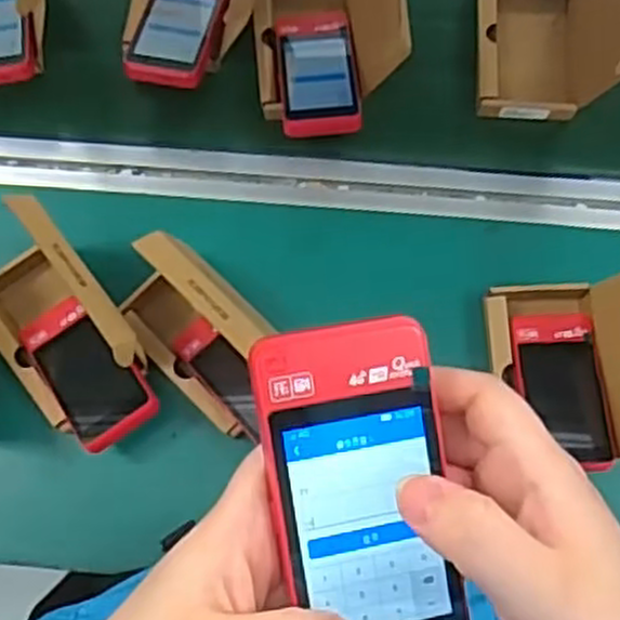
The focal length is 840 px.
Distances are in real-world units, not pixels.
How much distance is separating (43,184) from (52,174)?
12 mm

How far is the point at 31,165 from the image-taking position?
2.431 ft

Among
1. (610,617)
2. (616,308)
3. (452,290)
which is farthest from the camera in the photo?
(452,290)

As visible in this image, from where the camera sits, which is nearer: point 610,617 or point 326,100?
point 610,617

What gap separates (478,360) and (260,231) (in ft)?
0.69

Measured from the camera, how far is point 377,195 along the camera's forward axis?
0.72m

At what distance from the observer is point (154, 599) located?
0.915 ft

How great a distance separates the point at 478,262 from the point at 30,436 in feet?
1.27

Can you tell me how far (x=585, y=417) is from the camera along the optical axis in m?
0.72

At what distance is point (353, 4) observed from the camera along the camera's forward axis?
742mm

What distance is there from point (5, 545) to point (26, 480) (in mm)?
52

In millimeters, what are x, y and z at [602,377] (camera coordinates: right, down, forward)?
(222, 51, 638)

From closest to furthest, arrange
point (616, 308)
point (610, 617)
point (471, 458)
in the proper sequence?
point (610, 617), point (471, 458), point (616, 308)

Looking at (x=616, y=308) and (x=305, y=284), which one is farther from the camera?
(x=305, y=284)

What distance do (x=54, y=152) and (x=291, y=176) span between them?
0.697 ft

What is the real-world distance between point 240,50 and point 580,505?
22.06 inches

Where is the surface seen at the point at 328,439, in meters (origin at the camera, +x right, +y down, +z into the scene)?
(0.006, 0.045, 0.290)

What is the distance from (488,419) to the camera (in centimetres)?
30.0

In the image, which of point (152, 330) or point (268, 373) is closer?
point (268, 373)

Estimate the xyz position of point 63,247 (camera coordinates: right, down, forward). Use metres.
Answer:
(-0.170, -0.043, 0.578)

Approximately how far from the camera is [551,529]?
0.27m

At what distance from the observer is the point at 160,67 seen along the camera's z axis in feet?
2.30

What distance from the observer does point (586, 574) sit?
262 mm
